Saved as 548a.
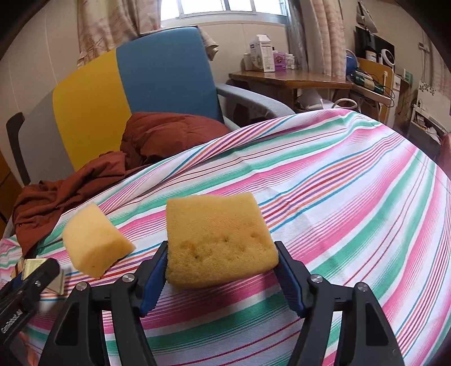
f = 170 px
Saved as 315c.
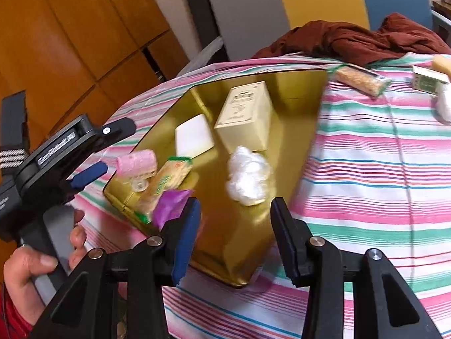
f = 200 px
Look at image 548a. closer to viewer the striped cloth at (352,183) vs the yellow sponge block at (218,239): yellow sponge block
